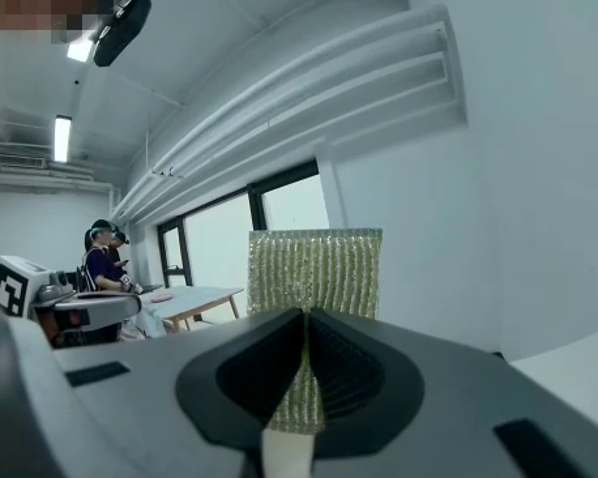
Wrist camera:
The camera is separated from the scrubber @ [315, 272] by 118 mm.
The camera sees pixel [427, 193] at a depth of 1030 mm.
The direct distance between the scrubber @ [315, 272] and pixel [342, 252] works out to 20 mm.
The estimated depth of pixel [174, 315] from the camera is 1282 mm.
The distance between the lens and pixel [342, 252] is 118 mm.
